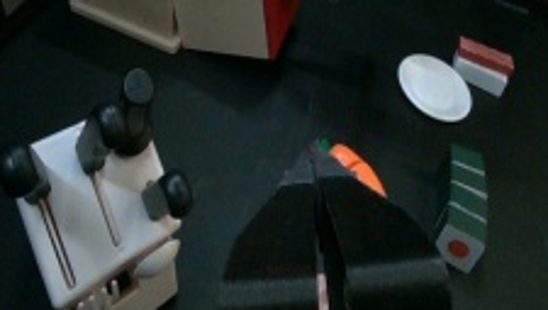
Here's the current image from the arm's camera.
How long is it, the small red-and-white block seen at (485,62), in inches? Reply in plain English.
close to 2.7 inches
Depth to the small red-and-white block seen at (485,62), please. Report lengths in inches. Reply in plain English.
It's 18.9 inches away.
